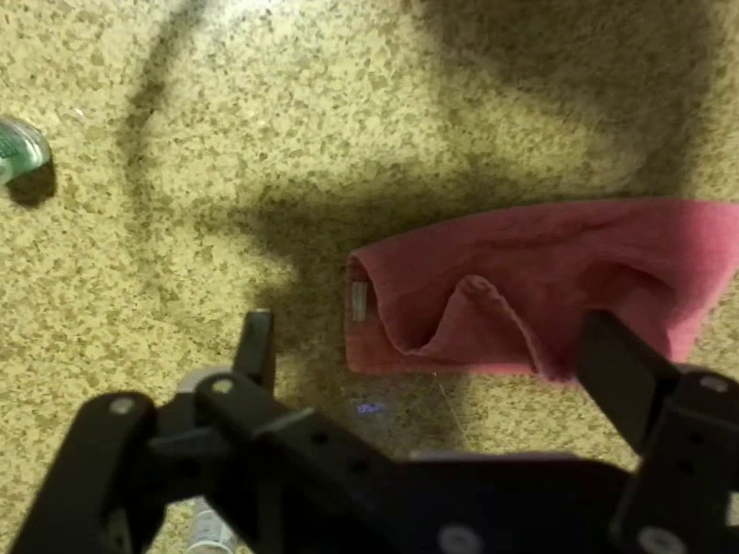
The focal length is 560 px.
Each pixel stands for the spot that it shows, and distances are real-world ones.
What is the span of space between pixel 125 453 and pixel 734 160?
0.43m

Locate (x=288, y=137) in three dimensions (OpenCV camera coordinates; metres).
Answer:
(-0.050, -0.086, 0.345)

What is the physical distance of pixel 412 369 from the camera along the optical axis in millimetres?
407

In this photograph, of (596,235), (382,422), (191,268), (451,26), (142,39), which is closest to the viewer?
(142,39)

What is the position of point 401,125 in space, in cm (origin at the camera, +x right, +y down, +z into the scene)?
(1.9, -9.4, 35.3)

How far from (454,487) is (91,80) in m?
0.33

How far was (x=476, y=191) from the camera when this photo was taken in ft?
1.23

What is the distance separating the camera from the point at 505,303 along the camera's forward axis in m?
0.38

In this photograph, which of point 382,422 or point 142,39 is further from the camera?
point 382,422

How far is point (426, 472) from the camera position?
0.08 meters

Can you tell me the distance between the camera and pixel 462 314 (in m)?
0.38

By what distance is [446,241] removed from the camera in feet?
1.22

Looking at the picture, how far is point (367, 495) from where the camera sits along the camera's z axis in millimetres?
79

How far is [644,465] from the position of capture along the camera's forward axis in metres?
0.09

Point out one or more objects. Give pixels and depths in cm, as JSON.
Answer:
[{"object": "speckled countertop", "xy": [22, 307], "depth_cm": 35.5}, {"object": "pink towel", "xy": [550, 280], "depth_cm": 39.0}]

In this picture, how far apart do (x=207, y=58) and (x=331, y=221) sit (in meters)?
0.12

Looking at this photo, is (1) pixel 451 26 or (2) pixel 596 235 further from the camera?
(2) pixel 596 235

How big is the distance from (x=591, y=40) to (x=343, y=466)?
1.139 ft
